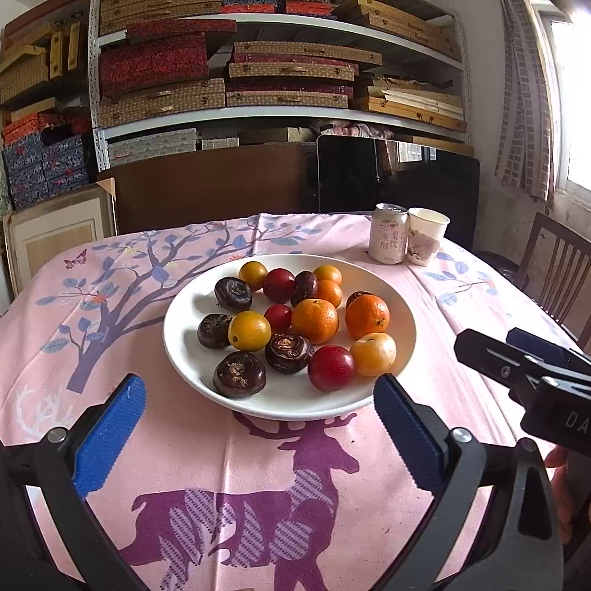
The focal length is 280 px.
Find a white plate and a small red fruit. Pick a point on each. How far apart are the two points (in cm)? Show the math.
White plate: pixel (286, 397), depth ≈ 21.8 cm
Small red fruit: pixel (332, 368), depth ≈ 20.4 cm
Gap across the image ≈ 4.3 cm
Depth gap = 21.8 − 20.4 = 1.4 cm
Distance = √(gap across the image² + depth gap²) = √(4.3² + 1.4²) = 4.5 cm
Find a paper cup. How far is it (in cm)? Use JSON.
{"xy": [428, 224], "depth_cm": 36.4}
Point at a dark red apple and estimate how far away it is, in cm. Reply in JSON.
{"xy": [279, 286], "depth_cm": 31.7}
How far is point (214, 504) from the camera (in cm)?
15.0
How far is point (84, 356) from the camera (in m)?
0.27
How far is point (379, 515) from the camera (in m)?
0.13
